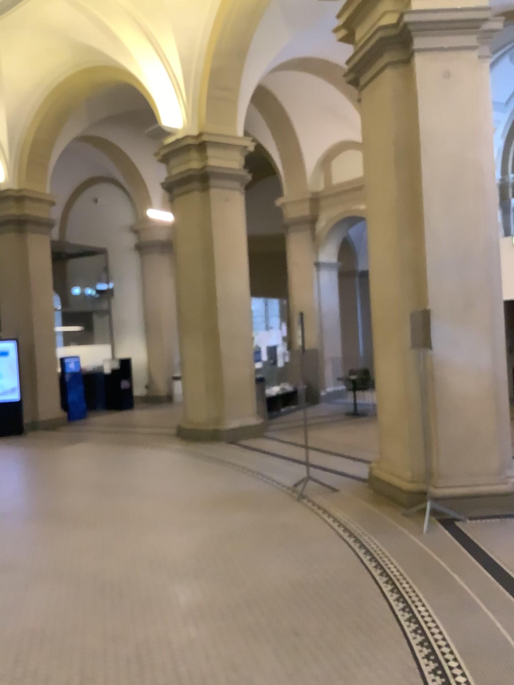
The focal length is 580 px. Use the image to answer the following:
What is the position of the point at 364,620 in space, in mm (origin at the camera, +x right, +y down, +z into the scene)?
(589, 1556, 3133)

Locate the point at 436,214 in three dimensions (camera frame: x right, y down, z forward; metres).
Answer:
(1.56, -1.05, 4.99)

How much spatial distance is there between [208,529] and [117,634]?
1557mm

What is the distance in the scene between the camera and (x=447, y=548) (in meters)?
4.06

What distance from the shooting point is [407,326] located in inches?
192

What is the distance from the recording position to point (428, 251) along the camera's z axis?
194 inches

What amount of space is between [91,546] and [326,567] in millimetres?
1842

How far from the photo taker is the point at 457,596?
3354mm

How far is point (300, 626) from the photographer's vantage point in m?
3.11

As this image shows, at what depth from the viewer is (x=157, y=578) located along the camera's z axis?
150 inches

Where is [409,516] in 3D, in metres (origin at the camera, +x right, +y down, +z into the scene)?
(1.27, 1.50, 4.75)

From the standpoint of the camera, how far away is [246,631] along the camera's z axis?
10.1 feet

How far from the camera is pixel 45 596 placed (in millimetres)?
3629

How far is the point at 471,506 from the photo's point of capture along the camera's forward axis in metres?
4.86
